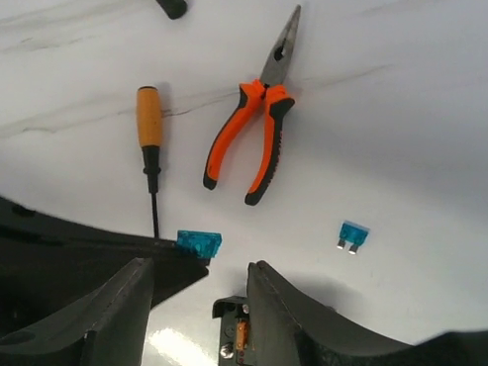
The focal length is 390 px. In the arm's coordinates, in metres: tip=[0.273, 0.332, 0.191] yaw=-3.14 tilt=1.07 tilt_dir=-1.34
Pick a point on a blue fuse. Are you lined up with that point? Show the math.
Blue fuse: at (205, 243)
Going straight down, the gripper lands at: (286, 273)
Gap right in the picture ~ -0.004 m
Gap up in the picture ~ 0.012 m
Picture right, in the arm's axes = (cos(yaw), sin(yaw)) = (cos(-3.14), sin(-3.14)) = (-1.000, -0.002)
Picture up, in the arm's axes = (-sin(yaw), cos(yaw)) = (0.002, -1.000)
Move = gap right * picture right + gap up * picture up = -0.004 * (-1.000, -0.002) + 0.012 * (0.002, -1.000) = (0.004, -0.012) m
New position = tip + move = (0.273, 0.332) + (0.004, -0.012) = (0.277, 0.320) m
Distance to move = sqrt(0.004**2 + (-0.012)**2) = 0.013 m
Lined up (within 0.02 m)? 0.013 < 0.02, so yes
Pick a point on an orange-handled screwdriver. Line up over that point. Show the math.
Orange-handled screwdriver: at (147, 105)
Going straight down, the gripper lands at: (286, 273)
Gap right in the picture ~ -0.115 m
Gap up in the picture ~ 0.151 m
Picture right, in the arm's axes = (cos(yaw), sin(yaw)) = (cos(-3.14), sin(-3.14)) = (-1.000, -0.002)
Picture up, in the arm's axes = (-sin(yaw), cos(yaw)) = (0.002, -1.000)
Move = gap right * picture right + gap up * picture up = -0.115 * (-1.000, -0.002) + 0.151 * (0.002, -1.000) = (0.115, -0.151) m
New position = tip + move = (0.273, 0.332) + (0.115, -0.151) = (0.388, 0.181) m
Distance to move = sqrt(0.115**2 + (-0.151)**2) = 0.190 m
Lined up before the move (within 0.02 m)? 0.190 >= 0.02, so no
